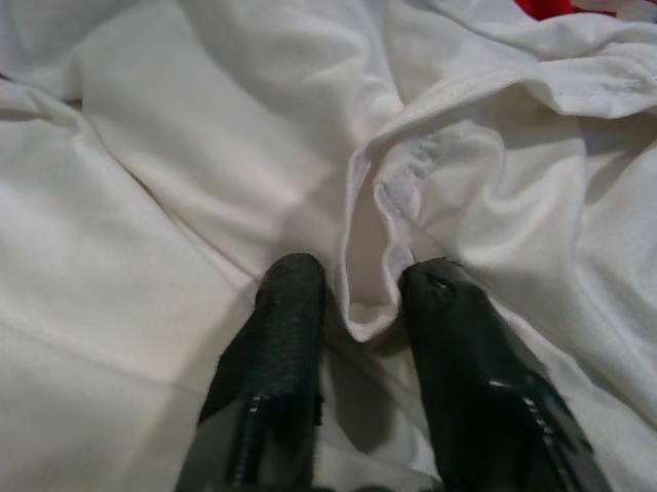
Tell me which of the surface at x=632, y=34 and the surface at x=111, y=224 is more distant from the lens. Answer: the surface at x=632, y=34
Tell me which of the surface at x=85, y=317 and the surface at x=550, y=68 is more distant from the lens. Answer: the surface at x=550, y=68
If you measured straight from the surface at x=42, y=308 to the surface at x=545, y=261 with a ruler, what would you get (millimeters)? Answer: ~115 millimetres
